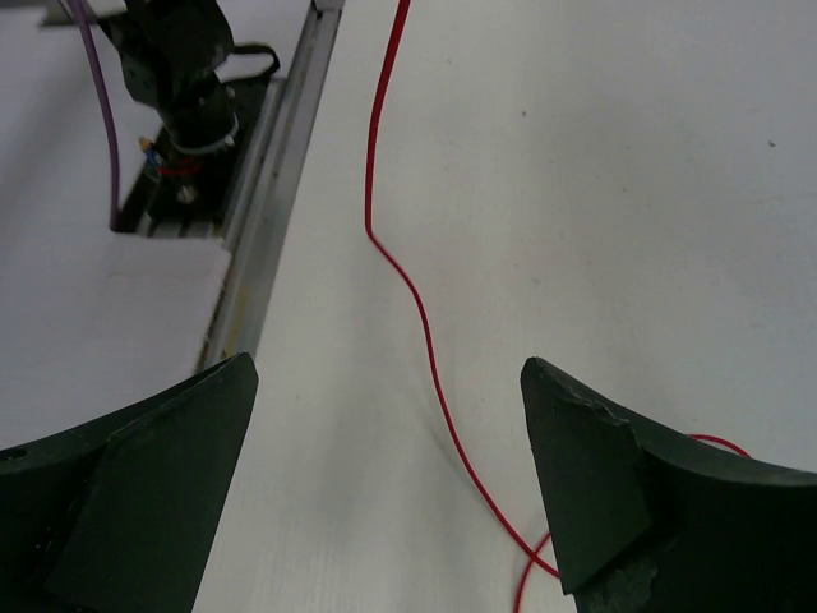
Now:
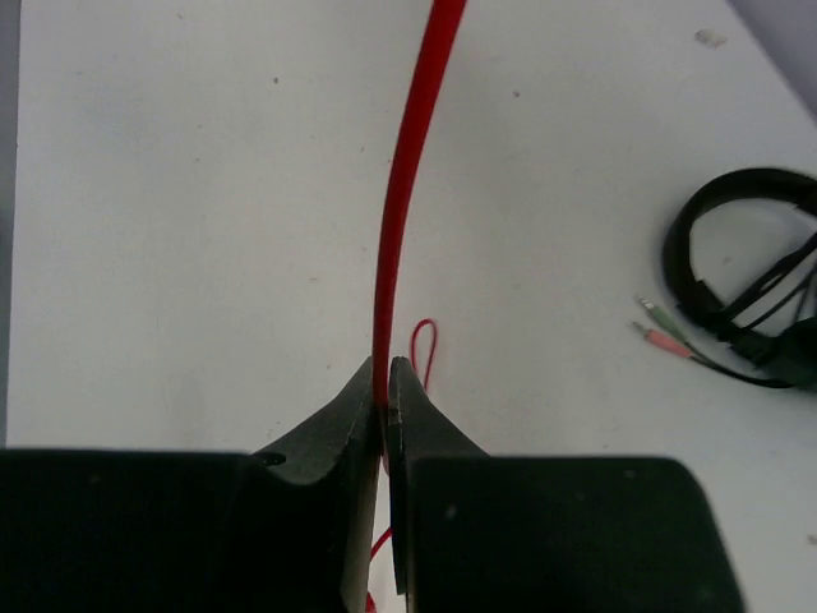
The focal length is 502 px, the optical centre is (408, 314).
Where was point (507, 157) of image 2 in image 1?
[754, 201]
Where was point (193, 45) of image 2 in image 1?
[455, 82]
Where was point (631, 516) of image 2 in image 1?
on the gripper
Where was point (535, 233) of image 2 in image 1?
[783, 276]
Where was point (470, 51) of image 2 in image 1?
[720, 103]
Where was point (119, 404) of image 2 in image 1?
[344, 350]
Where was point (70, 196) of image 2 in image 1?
[338, 182]
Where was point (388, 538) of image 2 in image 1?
on the gripper
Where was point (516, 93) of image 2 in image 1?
[770, 143]
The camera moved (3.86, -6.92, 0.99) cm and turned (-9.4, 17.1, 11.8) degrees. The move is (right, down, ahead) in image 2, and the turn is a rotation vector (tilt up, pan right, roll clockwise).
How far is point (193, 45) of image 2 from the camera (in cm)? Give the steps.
Same point in image 1: (455, 82)
Lens distortion: small
With the camera's turn undone = (455, 82) rotated by (9.4, -17.1, -11.8) degrees = (236, -26)
Parallax in y = -26 - 45 = -71 px
Pixels from centre = -26 - 314 = -340 px
Depth = (focal length * move down - pixels from centre * move ahead) / parallax = (502 * (-6.92) - (-340) * 0.99) / (-71) = (-3473.84 - (-336.6)) / (-71) = -3137.24 / (-71) = 44.2 cm
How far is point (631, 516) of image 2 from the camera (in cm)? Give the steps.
Same point in image 1: it moves with the camera, so can't triangulate
Depth ≈ 3.3 cm
